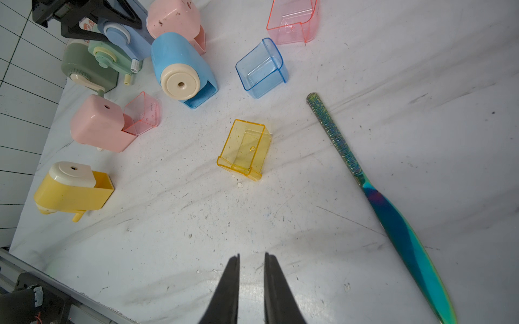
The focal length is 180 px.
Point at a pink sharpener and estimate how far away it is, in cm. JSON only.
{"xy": [173, 16], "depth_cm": 25.9}
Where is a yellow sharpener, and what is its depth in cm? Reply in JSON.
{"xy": [74, 189], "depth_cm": 28.2}
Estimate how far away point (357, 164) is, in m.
0.18
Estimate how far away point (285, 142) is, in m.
0.23
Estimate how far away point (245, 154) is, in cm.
24.4
